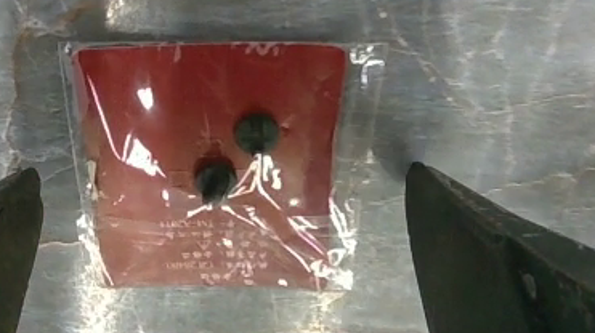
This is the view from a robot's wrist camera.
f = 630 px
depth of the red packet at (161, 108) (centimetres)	14.5
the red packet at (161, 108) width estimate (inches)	2.3
